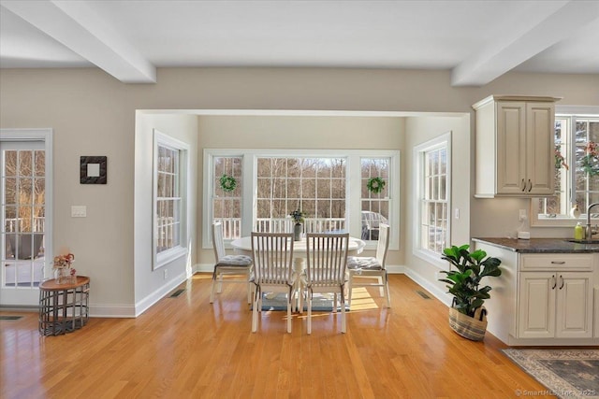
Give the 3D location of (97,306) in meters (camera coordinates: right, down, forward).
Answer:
(-2.24, 1.19, 3.90)

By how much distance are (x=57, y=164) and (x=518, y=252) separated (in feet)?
15.6

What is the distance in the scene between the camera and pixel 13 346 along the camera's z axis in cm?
313

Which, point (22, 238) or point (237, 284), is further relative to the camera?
point (237, 284)

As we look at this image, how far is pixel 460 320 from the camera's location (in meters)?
3.37

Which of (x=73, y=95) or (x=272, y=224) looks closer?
(x=73, y=95)

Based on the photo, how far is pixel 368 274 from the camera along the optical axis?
432 cm

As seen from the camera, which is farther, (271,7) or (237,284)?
(237,284)

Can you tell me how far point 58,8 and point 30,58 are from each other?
5.97ft

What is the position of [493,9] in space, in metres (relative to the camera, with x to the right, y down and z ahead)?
(1.46, -1.43, 2.63)

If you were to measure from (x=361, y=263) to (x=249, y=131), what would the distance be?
3.07m

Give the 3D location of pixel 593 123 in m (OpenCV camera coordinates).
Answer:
(3.43, -0.88, 4.09)

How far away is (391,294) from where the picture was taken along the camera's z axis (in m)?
4.81

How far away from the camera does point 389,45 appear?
3246 millimetres

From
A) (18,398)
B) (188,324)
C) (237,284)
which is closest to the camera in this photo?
(18,398)

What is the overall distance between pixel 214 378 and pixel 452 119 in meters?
3.77

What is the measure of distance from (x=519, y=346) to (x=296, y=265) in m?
2.35

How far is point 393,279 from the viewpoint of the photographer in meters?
5.63

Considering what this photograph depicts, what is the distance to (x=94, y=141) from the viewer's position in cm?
390

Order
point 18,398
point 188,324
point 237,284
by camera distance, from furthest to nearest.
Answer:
1. point 237,284
2. point 188,324
3. point 18,398

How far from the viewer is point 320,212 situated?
6.23 m

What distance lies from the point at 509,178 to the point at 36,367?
4476 mm

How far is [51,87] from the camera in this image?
12.9ft
